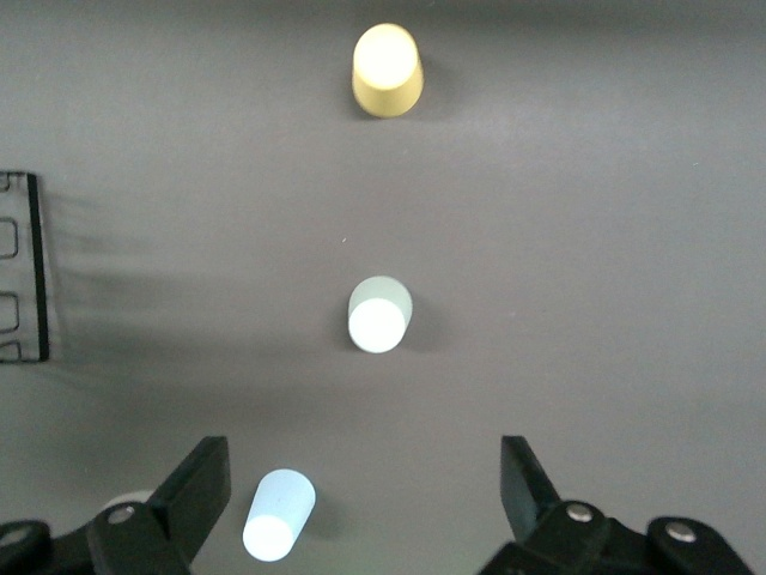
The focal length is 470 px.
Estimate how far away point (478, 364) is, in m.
0.561
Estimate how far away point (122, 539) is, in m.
0.096
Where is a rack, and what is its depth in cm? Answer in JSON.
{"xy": [37, 268], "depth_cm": 55.3}
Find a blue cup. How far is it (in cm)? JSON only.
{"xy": [279, 515], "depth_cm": 51.2}
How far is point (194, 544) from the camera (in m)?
0.124
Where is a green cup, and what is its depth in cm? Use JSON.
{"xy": [380, 315], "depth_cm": 46.4}
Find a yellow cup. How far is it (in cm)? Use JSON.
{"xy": [388, 71], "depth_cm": 42.4}
